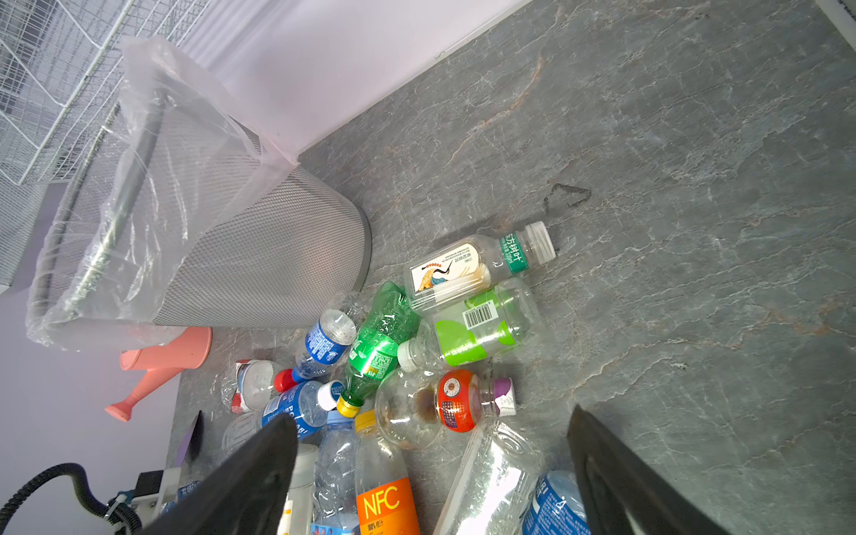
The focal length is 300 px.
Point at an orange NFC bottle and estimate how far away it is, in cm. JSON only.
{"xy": [384, 495], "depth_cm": 30.5}
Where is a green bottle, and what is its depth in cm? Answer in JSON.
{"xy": [390, 326], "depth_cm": 35.6}
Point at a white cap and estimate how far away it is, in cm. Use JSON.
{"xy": [536, 231], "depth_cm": 30.2}
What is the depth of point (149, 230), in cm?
23.2
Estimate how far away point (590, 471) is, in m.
0.081
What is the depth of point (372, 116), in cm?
55.2
